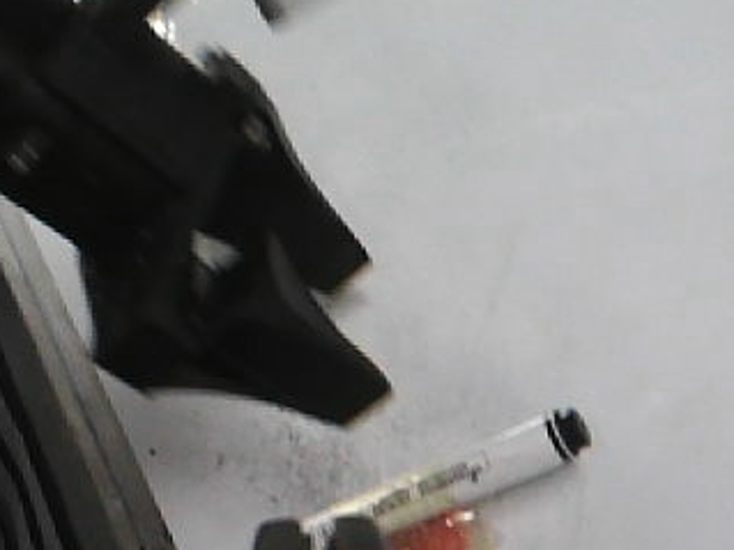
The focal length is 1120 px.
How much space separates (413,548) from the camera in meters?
0.35

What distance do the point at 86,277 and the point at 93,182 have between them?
27 mm

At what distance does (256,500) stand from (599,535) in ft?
0.41

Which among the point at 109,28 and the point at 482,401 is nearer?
the point at 109,28

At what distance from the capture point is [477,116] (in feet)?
1.40

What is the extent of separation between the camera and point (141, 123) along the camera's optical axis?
29.2 cm

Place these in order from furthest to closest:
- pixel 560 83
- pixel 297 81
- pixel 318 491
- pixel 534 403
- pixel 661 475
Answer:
pixel 297 81 → pixel 560 83 → pixel 318 491 → pixel 534 403 → pixel 661 475

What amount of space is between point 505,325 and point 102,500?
167mm

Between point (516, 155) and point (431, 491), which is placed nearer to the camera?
point (431, 491)

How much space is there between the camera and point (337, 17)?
0.49 m

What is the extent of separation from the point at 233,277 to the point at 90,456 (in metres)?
0.17

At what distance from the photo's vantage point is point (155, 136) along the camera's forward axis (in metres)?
0.29

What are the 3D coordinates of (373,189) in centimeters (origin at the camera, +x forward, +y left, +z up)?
(43.5, -0.3, 3.3)

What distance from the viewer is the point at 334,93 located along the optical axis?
47.0 cm

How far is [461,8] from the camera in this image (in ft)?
1.50

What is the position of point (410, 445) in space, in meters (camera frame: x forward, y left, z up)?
(0.376, -0.015, -0.057)

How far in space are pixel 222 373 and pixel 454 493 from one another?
8.4 cm

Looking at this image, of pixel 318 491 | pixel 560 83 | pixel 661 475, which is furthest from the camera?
pixel 560 83

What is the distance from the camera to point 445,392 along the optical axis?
0.38 meters

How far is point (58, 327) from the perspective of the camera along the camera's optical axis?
482 mm

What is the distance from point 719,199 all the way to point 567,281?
0.176ft

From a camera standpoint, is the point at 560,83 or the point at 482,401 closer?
the point at 482,401

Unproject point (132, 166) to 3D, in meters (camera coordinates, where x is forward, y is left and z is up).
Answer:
(0.293, 0.061, 0.028)
